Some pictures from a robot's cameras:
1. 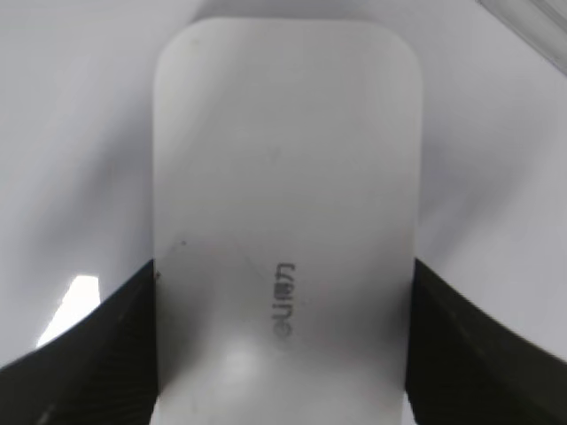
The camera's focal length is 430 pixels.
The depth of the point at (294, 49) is 3.9 in.
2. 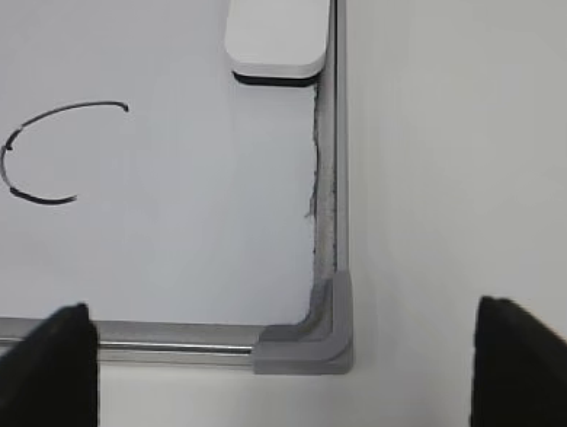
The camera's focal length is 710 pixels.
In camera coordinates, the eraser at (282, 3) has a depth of 17.6 in.
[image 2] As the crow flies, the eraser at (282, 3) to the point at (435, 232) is 6.9 in.
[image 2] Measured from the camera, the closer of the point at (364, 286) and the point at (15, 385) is the point at (15, 385).
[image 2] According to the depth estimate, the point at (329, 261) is 14.2 in from the camera.
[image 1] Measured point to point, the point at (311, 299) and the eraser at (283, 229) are 0.7 in apart.
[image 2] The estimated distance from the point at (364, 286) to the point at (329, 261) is 0.9 in.
